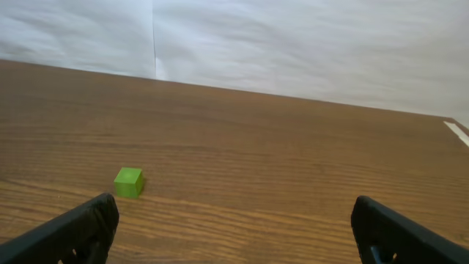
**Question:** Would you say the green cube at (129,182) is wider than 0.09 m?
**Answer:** Nope.

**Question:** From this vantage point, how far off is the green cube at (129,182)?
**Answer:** 299 mm.

